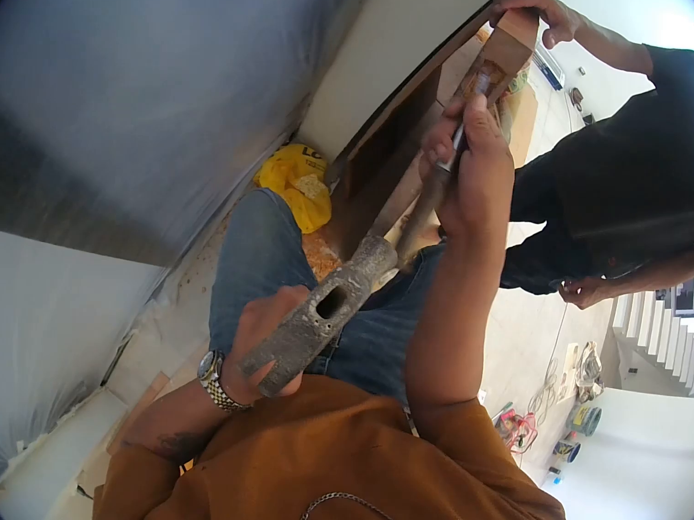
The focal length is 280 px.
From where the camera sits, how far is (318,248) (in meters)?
1.067

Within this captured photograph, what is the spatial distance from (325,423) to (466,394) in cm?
17.2

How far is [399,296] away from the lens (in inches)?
21.19

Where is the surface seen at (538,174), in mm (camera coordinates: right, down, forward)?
(522, -234, 611)

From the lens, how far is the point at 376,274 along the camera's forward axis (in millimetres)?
161

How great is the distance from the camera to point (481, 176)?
0.194 metres

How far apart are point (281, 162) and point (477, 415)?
3.208 feet

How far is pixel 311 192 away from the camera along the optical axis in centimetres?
102.1

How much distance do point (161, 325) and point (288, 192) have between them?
686mm

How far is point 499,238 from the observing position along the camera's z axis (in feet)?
0.704

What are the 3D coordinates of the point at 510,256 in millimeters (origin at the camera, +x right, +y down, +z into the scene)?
(490, -11, 740)

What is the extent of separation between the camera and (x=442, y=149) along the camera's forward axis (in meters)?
0.207

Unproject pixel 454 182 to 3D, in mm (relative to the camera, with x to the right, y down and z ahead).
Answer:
(91, -66, 220)

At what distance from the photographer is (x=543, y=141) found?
1818 millimetres

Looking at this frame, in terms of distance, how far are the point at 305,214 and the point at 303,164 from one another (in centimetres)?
20.3

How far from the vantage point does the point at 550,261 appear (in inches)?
23.96
